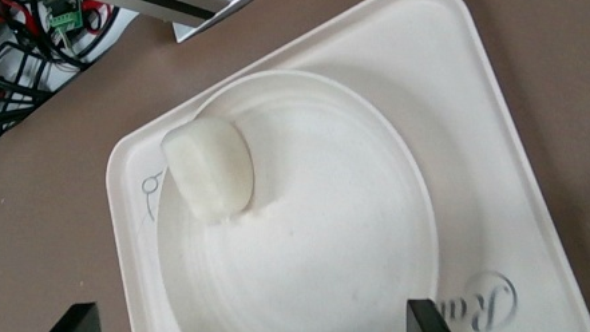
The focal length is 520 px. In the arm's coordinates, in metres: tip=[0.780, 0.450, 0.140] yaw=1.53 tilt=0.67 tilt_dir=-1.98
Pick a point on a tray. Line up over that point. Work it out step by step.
Tray: at (406, 48)
Going straight down, the gripper lands at: (420, 255)
Error right in the image ≈ -0.003 m
Error up in the image ≈ 0.111 m
Image right, in the arm's axes = (cos(yaw), sin(yaw)) = (cos(1.53), sin(1.53)) = (0.041, 0.999)
Image up, in the arm's axes = (-sin(yaw), cos(yaw)) = (-0.999, 0.041)
Move = error right × image right + error up × image up = -0.003 × (0.041, 0.999) + 0.111 × (-0.999, 0.041) = (-0.111, 0.002) m
New position = tip + move = (0.780, 0.450) + (-0.111, 0.002) = (0.669, 0.452) m
Distance to move = √((-0.111)² + 0.002²) = 0.111 m
Lined up before moving (within 0.02 m)? 0.111 ≥ 0.02, so no
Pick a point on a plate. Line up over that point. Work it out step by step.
Plate: at (289, 292)
Going straight down, the gripper lands at: (420, 255)
Error right in the image ≈ -0.087 m
Error up in the image ≈ -0.030 m
Image right, in the arm's axes = (cos(yaw), sin(yaw)) = (cos(1.53), sin(1.53)) = (0.041, 0.999)
Image up, in the arm's axes = (-sin(yaw), cos(yaw)) = (-0.999, 0.041)
Move = error right × image right + error up × image up = -0.087 × (0.041, 0.999) + (-0.030) × (-0.999, 0.041) = (0.026, -0.088) m
New position = tip + move = (0.780, 0.450) + (0.026, -0.088) = (0.806, 0.362) m
Distance to move = √(0.026² + (-0.088)²) = 0.092 m
Lined up before moving (within 0.02 m)? 0.092 ≥ 0.02, so no
